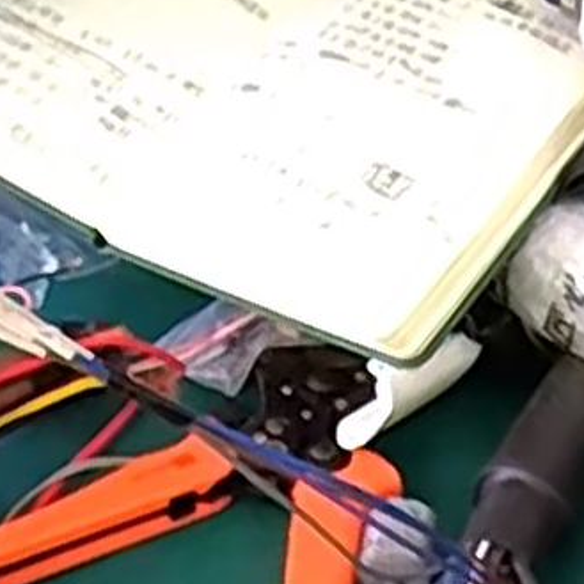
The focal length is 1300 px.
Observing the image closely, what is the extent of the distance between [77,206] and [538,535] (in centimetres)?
22.5

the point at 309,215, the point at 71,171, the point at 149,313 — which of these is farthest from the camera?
the point at 149,313

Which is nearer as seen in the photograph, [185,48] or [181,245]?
[181,245]

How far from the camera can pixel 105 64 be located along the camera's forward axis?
560 mm

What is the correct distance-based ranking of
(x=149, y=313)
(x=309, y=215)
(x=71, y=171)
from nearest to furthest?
1. (x=309, y=215)
2. (x=71, y=171)
3. (x=149, y=313)

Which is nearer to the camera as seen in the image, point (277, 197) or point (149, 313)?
point (277, 197)

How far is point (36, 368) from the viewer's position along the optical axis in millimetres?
455

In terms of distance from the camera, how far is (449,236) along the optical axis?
0.47 meters

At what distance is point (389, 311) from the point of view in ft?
1.47

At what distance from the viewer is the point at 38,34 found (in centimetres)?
56.7

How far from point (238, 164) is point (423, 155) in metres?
0.07

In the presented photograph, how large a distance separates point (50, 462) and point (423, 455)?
0.14 meters

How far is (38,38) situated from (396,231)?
19.6cm

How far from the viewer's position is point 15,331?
29.5 cm

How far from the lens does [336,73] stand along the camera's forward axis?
0.53 metres

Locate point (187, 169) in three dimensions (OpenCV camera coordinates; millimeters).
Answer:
(-42, -48, 515)

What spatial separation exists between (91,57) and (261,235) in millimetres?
142

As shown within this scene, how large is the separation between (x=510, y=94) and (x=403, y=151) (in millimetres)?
50

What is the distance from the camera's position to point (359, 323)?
0.44 meters

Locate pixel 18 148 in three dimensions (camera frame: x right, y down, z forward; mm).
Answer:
(-113, -60, 535)

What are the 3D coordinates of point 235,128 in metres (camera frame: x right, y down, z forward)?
(-0.023, -0.064, 0.517)

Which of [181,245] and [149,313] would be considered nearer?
[181,245]

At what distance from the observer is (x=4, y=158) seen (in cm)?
53.6
